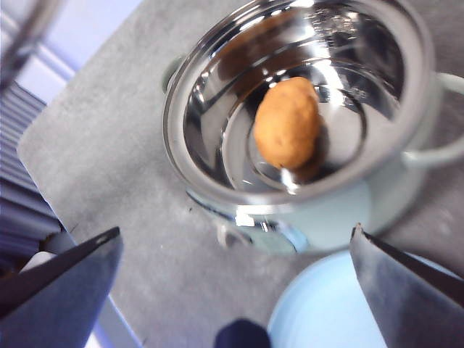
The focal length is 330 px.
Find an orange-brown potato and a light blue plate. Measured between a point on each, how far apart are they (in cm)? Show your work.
Orange-brown potato: pixel (287, 122), depth ≈ 30.5 cm
Light blue plate: pixel (322, 311), depth ≈ 31.2 cm
Offset across the image ≈ 18.2 cm
Depth offset = 31.2 − 30.5 = 0.7 cm
Total distance = √(offset across the image² + depth offset²) = √(18.2² + 0.7²) = 18.2 cm
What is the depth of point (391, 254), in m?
0.11
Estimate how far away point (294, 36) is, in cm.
34.9
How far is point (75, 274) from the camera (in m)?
0.10
